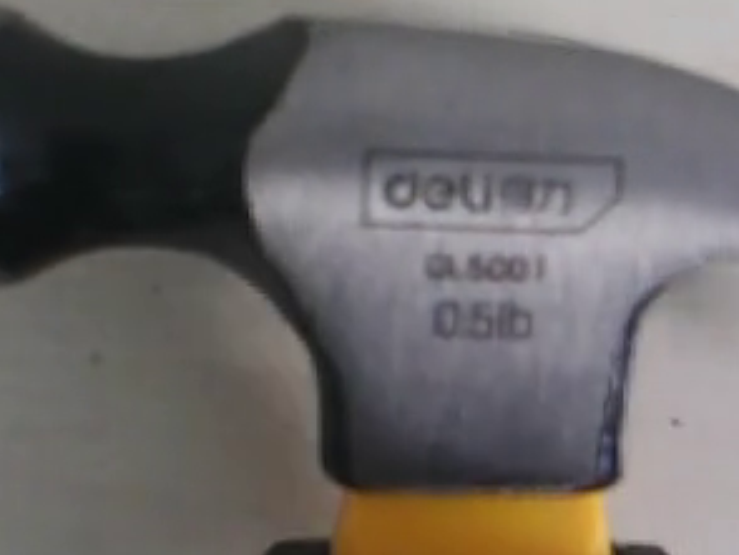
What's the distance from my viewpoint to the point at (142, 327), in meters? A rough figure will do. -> 0.14 m
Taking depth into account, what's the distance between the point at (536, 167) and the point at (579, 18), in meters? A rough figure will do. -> 0.05 m
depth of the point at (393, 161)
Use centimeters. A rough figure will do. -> 10 cm
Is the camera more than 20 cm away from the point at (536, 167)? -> No
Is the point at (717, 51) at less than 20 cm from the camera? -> Yes
